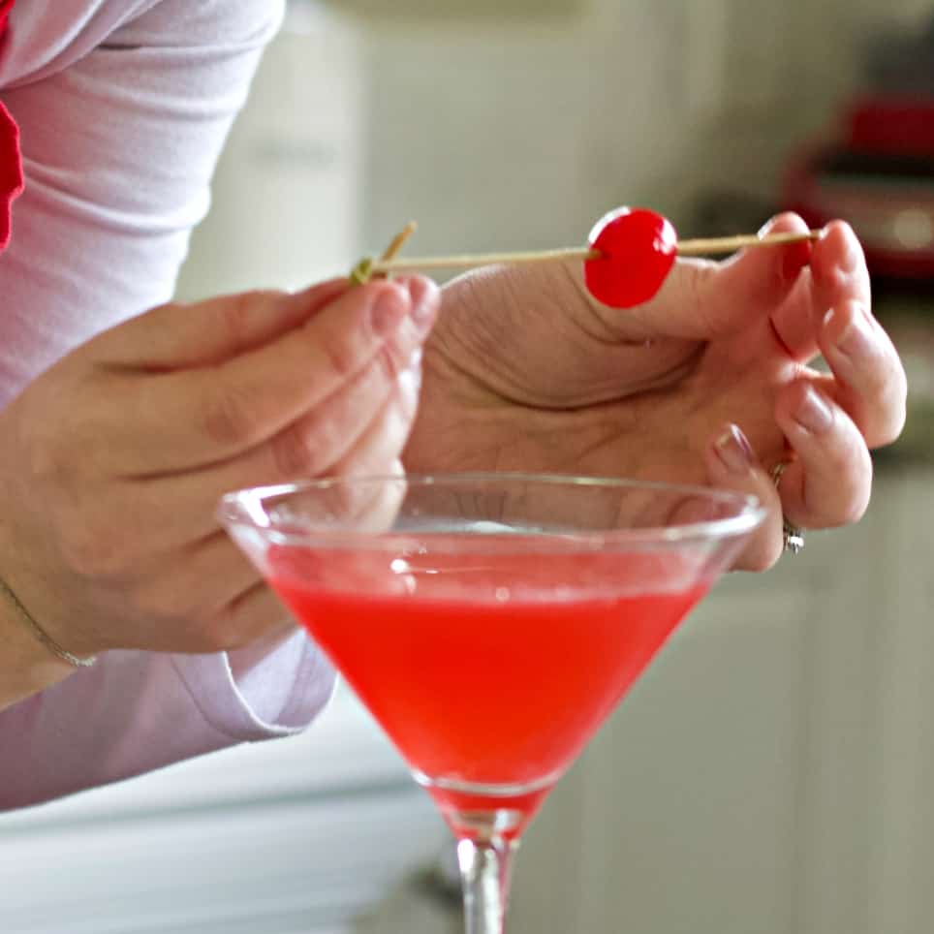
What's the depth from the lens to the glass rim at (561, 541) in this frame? 0.492 m or so.
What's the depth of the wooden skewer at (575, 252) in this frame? 0.513 m or so.
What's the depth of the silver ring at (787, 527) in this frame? 0.627 m or so.
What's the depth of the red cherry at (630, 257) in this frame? 0.558 m or so.
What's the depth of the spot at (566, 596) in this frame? 0.502 m or so.
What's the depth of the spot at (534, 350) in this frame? 0.628 m or so.
